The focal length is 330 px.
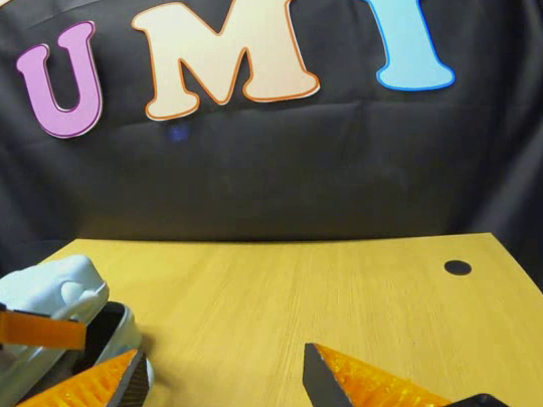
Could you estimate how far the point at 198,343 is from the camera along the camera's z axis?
1.421 ft

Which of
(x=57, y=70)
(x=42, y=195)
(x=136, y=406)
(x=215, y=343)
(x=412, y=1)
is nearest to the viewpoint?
(x=136, y=406)

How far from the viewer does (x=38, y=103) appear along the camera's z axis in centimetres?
64.9

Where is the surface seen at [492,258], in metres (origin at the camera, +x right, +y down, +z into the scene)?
(0.479, 0.124, 0.564)

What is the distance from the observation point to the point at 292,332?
1.474 ft

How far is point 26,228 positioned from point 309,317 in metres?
0.902

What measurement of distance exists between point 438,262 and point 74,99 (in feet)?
3.028

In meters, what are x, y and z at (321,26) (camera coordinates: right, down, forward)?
(0.120, -0.420, 0.582)

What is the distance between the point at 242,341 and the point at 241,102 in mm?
515

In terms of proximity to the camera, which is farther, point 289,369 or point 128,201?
point 128,201

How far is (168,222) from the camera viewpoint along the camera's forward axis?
2.481 ft

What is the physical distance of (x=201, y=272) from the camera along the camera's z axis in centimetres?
63.1

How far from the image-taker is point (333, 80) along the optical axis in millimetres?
614

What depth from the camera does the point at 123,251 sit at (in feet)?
2.416

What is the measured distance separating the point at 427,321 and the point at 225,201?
19.75 inches

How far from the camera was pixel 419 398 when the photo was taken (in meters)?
0.087

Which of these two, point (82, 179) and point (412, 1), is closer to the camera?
point (412, 1)

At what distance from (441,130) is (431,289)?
14.80 inches

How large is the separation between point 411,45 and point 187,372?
2.558ft

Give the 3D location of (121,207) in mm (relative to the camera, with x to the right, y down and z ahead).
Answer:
(-377, 9, 750)

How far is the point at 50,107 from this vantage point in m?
0.652

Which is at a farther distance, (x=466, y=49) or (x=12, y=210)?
(x=12, y=210)

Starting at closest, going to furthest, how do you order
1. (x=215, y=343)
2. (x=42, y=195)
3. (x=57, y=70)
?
1. (x=215, y=343)
2. (x=57, y=70)
3. (x=42, y=195)
